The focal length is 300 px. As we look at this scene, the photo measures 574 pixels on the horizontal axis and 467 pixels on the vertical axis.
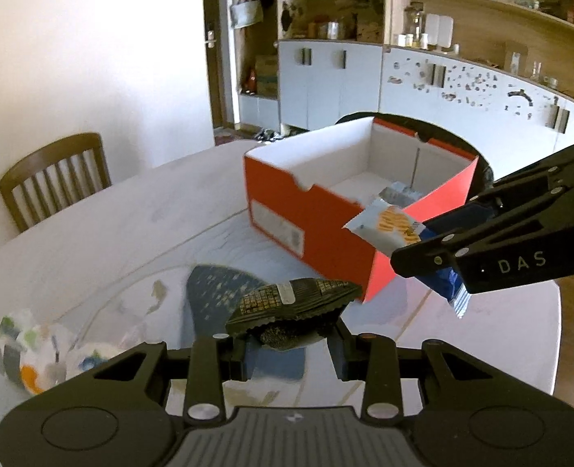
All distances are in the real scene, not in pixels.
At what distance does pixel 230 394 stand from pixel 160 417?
0.192 m

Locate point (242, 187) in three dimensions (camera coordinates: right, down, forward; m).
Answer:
(-0.073, -0.076, 0.500)

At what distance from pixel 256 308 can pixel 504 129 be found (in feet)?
6.052

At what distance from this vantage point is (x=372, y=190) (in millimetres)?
478

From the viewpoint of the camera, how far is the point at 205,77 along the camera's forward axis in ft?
3.847

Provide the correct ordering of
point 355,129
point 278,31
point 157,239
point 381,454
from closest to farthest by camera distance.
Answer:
point 381,454
point 157,239
point 355,129
point 278,31

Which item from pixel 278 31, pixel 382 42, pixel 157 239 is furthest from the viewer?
pixel 278 31

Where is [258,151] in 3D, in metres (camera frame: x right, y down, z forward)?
(-0.035, -0.098, 0.360)

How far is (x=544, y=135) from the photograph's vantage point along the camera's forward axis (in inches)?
45.49

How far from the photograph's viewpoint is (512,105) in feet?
4.028

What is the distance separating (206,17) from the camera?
2336 mm

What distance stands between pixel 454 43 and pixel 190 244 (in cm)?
205.5

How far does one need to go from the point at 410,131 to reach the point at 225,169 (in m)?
0.334

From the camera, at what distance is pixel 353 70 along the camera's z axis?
6.115 feet

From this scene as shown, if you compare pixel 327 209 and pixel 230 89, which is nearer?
pixel 327 209

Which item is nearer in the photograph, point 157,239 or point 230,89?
point 157,239

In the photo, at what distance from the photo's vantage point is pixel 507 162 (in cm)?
140.5

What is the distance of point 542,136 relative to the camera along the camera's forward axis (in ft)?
3.851

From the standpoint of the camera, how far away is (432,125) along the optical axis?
0.693 meters

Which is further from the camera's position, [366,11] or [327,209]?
[366,11]

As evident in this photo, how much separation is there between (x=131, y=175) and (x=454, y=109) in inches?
68.28

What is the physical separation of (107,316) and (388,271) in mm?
306

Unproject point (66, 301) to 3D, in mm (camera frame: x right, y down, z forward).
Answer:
(-274, 79, 300)
